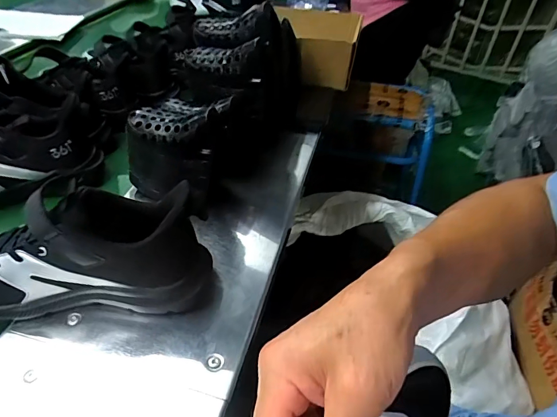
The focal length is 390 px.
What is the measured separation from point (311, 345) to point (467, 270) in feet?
0.46

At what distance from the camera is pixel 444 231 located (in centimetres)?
29.8

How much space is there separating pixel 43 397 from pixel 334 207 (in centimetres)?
68.6

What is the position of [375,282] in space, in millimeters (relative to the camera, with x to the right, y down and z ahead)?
(58, 45, 243)

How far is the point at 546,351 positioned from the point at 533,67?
4.657 feet

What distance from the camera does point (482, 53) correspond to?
2.39m

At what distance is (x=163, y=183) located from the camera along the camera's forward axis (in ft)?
1.66

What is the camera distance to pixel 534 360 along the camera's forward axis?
2.767 feet

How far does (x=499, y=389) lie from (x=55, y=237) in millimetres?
790

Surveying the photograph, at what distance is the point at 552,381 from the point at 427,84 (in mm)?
1697

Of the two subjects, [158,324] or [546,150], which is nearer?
[158,324]

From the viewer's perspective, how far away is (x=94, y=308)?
406 mm

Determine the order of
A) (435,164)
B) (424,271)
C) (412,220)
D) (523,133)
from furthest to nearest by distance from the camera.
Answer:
(435,164) → (523,133) → (412,220) → (424,271)

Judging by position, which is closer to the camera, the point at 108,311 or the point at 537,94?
the point at 108,311

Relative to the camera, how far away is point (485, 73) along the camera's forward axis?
2.41 m

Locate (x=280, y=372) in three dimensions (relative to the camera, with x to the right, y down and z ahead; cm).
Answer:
(0.1, 8.8, 21.1)

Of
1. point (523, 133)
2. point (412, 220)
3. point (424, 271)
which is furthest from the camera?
point (523, 133)

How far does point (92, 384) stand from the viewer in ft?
1.38

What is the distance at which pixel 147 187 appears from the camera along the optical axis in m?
0.53

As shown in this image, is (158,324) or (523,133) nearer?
(158,324)

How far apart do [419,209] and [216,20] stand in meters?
0.63

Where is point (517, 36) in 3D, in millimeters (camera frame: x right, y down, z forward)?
(1317, -949, 2275)

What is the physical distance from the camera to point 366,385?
0.20 meters
